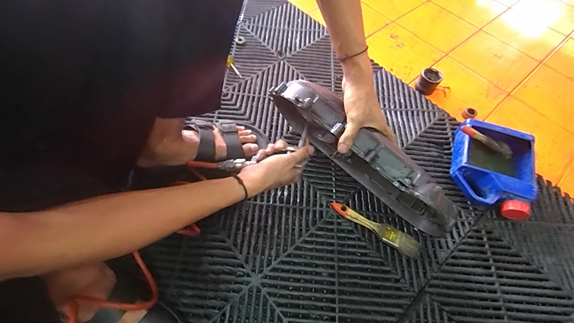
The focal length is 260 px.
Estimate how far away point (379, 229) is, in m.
0.505
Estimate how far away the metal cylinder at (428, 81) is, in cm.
69.2
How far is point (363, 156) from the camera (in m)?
0.463
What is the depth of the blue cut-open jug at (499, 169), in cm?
55.9
